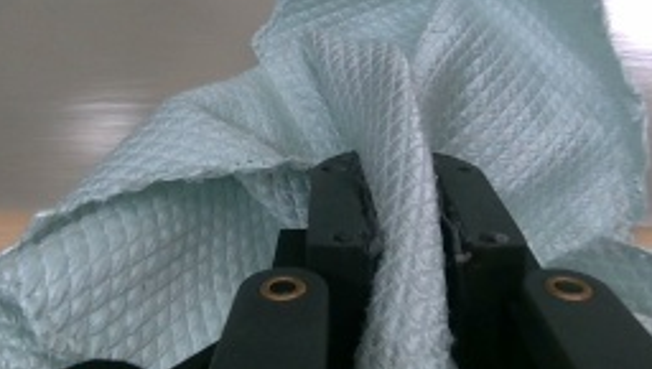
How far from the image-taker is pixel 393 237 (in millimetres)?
81

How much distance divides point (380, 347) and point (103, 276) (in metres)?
0.045

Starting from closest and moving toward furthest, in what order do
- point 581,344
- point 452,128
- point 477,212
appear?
point 581,344 → point 477,212 → point 452,128

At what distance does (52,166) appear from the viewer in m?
0.128

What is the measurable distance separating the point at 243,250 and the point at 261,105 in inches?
1.18

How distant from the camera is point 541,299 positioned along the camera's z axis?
0.067 m

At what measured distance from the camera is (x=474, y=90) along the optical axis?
0.104 meters

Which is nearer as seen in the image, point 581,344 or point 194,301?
point 581,344

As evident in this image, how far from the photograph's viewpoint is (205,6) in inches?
6.02

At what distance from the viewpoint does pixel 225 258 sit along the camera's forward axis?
0.093m

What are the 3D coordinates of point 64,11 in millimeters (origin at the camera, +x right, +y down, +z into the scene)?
(-72, -48, 155)

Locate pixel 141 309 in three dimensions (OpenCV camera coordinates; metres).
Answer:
(-0.029, 0.019, 0.088)

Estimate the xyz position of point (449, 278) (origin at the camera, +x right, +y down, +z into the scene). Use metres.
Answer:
(0.018, 0.013, 0.079)

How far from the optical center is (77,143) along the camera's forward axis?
13.1 centimetres

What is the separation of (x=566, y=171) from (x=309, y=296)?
55 mm

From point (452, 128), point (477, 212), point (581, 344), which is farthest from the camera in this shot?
point (452, 128)

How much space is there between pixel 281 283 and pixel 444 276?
24mm

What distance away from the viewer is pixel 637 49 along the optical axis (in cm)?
13.6

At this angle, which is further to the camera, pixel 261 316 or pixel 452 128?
pixel 452 128

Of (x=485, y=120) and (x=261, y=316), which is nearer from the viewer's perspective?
(x=261, y=316)

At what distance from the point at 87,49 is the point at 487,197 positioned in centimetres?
11.4

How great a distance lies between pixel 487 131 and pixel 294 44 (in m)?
0.044

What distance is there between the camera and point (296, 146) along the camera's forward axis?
0.333 ft
